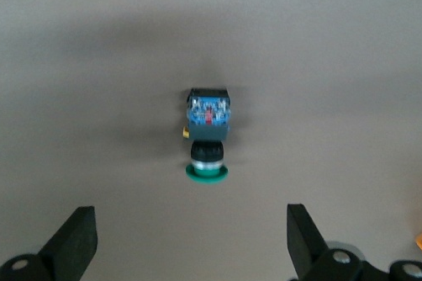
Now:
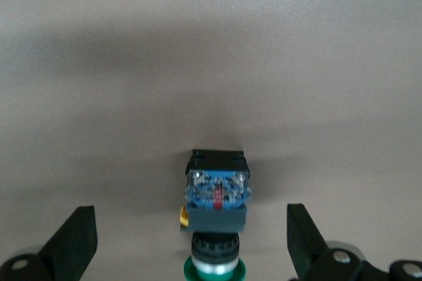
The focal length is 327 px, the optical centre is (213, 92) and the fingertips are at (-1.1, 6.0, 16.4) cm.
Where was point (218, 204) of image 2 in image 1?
[209, 121]
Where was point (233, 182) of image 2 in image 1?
[218, 105]
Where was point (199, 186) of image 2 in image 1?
[196, 108]
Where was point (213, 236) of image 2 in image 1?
[205, 143]
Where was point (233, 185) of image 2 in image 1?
[218, 107]
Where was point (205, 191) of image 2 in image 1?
[200, 112]
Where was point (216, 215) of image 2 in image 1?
[207, 129]
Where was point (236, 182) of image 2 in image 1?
[221, 105]
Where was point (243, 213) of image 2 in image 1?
[225, 127]
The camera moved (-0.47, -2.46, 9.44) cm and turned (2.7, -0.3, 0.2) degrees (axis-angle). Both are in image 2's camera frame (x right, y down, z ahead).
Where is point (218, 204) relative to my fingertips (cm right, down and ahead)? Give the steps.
Match in image 1: (209, 121)
Lens distortion: small
With the camera's turn undone = (209, 121) rotated by (-2.7, 0.3, -0.2) degrees = (211, 137)
Disparity in y = 137 - 204 = -67 px
Pixels from centre = 137 - 92 = 45 px
Depth = (focal length * move down - pixels from centre * move ahead) / disparity = (327 * (-2.46) - 45 * 9.44) / (-67) = (-804.42 - 424.8) / (-67) = -1229.22 / (-67) = 18.3 cm
Right of the camera = (x - centre x) * depth / focal length = (218 - 213) * 18.3 / 327 = 0.3 cm
Down from the camera = (y - centre y) * depth / focal length = (204 - 92) * 18.3 / 327 = 6.3 cm
Offset = (right, down, depth) - fingertips = (0.3, 6.3, 18.3) - (-1.1, 6.0, 16.4) = (1.4, 0.3, 1.9) cm
If I closed now, would that point be between the fingertips? no
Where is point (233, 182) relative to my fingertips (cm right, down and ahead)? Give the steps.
Match in image 1: (218, 105)
Lens distortion: small
With the camera's turn undone = (218, 105) rotated by (-2.7, 0.3, -0.2) degrees = (220, 120)
Disparity in y = 120 - 182 = -62 px
Pixels from centre = 120 - 92 = 28 px
Depth = (focal length * move down - pixels from centre * move ahead) / disparity = (327 * (-2.46) - 28 * 9.44) / (-62) = (-804.42 - 264.32) / (-62) = -1068.74 / (-62) = 17.2 cm
Right of the camera = (x - centre x) * depth / focal length = (233 - 213) * 17.2 / 327 = 1.1 cm
Down from the camera = (y - centre y) * depth / focal length = (182 - 92) * 17.2 / 327 = 4.7 cm
Offset = (right, down, depth) - fingertips = (1.1, 4.7, 17.2) - (-1.1, 6.0, 16.4) = (2.2, -1.3, 0.8) cm
If I closed now, would that point be between the fingertips? maybe
